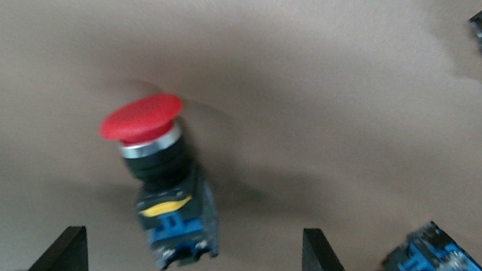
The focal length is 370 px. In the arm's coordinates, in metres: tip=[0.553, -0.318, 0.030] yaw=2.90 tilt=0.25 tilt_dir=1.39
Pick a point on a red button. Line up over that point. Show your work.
Red button: at (160, 178)
Going straight down, the gripper lands at: (196, 224)
Offset right in the picture ≈ -0.016 m
Offset up in the picture ≈ 0.021 m
Picture right, in the arm's axes = (cos(yaw), sin(yaw)) = (cos(2.90), sin(2.90)) = (-0.971, 0.239)
Picture up, in the arm's axes = (-sin(yaw), cos(yaw)) = (-0.239, -0.971)
Move = offset right · picture right + offset up · picture up = -0.016 · (-0.971, 0.239) + 0.021 · (-0.239, -0.971) = (0.011, -0.024) m
New position = tip + move = (0.553, -0.318) + (0.011, -0.024) = (0.564, -0.342) m
Distance to move = √(0.011² + (-0.024)²) = 0.026 m
Lined up before moving (within 0.02 m)? 0.026 ≥ 0.02, so no
